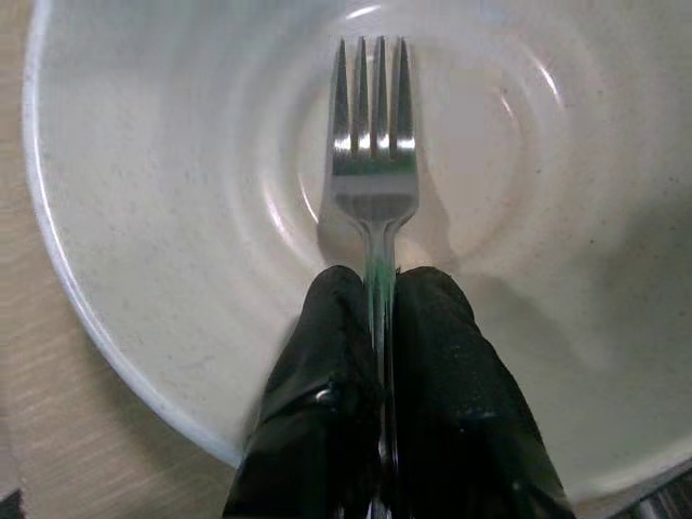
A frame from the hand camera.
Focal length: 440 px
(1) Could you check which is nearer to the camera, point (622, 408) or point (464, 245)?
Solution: point (622, 408)
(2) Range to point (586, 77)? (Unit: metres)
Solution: 0.117
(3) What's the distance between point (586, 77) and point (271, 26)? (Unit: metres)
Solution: 0.088
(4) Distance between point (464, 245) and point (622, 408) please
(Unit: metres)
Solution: 0.054
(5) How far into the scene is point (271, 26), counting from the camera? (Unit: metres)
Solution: 0.125
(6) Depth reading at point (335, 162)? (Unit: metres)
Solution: 0.127
